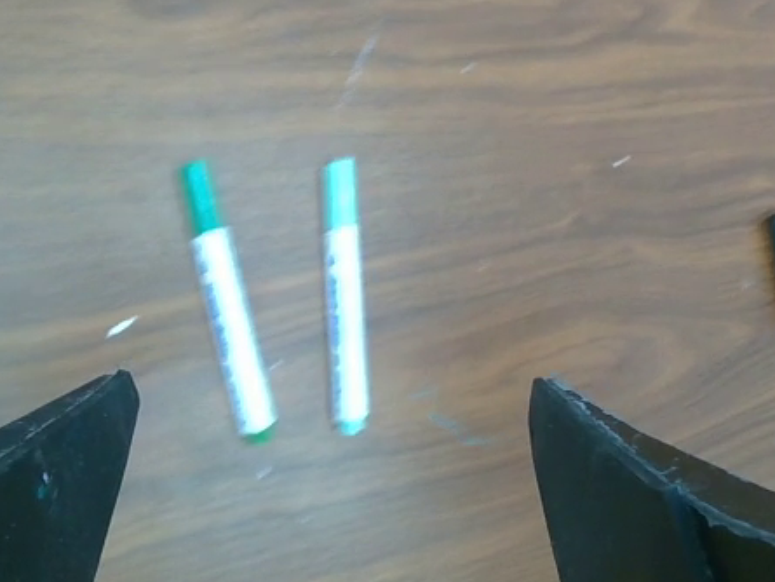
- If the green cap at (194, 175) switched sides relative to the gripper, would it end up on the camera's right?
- Yes
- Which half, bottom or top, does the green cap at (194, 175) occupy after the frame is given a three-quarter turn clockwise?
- Bottom
